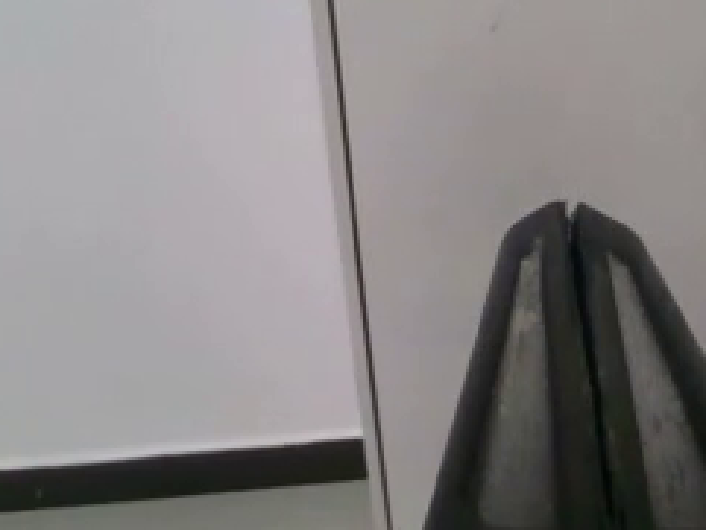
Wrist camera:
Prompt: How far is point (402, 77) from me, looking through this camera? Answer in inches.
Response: 18.1 in.

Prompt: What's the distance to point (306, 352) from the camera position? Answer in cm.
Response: 95.9 cm.

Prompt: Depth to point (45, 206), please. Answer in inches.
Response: 33.0 in.

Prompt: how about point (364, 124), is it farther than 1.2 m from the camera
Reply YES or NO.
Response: NO.

